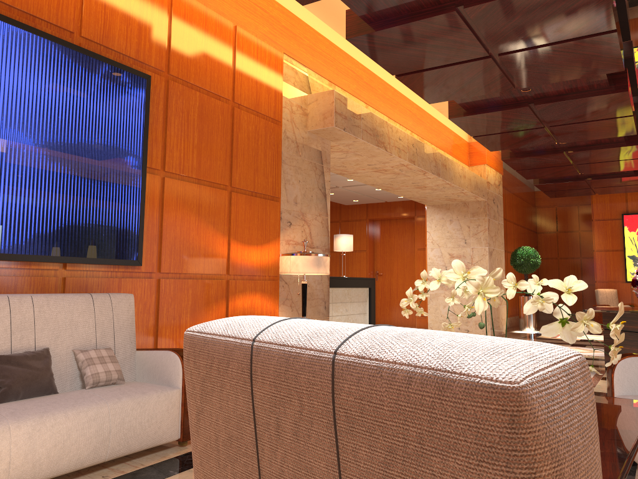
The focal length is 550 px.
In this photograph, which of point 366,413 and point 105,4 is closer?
point 366,413

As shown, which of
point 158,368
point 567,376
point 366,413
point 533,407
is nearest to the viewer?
point 533,407

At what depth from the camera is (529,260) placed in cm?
1269

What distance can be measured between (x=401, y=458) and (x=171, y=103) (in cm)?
435

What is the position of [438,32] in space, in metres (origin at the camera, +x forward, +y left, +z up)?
(4.99, -1.08, 1.67)

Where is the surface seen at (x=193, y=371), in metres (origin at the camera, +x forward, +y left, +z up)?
(0.75, 0.17, -0.21)

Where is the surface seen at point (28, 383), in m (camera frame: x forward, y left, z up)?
(2.89, 1.52, -0.87)

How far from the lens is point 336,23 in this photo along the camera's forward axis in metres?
6.75

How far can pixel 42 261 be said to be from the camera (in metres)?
3.41

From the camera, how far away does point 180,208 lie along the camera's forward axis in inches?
177

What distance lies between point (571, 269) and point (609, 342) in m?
10.6

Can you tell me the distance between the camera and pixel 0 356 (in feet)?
9.44

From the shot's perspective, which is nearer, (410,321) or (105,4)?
(105,4)

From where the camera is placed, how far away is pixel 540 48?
532cm

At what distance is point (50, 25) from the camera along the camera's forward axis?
11.9ft

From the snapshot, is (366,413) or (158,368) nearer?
(366,413)

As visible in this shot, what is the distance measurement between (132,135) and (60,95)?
0.60m

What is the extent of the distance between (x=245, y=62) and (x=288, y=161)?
114 cm

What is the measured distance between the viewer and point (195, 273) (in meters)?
4.59

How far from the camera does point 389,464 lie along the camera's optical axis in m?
0.47

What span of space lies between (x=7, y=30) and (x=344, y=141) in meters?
4.03

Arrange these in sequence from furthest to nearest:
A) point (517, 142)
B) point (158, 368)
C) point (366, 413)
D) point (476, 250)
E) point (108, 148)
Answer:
point (476, 250) → point (517, 142) → point (108, 148) → point (158, 368) → point (366, 413)

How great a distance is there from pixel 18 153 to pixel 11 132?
13cm
